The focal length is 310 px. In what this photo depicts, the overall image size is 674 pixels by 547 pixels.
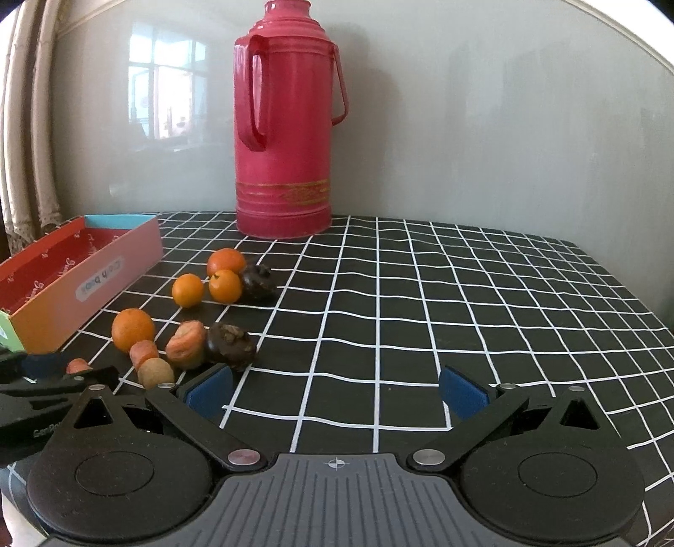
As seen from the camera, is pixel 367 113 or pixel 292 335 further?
pixel 367 113

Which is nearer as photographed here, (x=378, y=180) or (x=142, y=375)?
(x=142, y=375)

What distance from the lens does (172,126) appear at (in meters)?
0.498

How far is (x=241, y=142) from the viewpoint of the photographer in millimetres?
385

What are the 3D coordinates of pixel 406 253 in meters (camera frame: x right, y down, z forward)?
(0.091, -0.050, 0.409)

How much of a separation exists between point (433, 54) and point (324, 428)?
561 millimetres

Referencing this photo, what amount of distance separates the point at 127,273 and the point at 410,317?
310 mm

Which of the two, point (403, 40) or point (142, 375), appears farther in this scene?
point (403, 40)

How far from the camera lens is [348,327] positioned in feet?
0.870

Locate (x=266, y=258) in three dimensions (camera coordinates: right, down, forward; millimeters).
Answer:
(-88, -38, 374)

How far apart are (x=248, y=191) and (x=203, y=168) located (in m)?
0.207

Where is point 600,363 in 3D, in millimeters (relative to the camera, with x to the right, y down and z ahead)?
(253, 71, 219)

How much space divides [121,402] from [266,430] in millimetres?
116

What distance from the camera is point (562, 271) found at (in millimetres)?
394

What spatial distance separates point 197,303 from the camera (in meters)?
0.276

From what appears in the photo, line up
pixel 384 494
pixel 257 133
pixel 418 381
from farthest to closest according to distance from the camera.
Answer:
pixel 257 133 > pixel 418 381 > pixel 384 494

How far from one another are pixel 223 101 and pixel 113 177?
324mm

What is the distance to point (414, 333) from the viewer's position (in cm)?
26.4

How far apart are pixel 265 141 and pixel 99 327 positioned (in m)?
0.295

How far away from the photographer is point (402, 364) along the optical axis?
229 millimetres

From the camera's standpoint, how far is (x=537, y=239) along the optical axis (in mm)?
511

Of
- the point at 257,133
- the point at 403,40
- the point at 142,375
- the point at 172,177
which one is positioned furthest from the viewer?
the point at 172,177

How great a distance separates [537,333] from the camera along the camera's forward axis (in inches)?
10.39
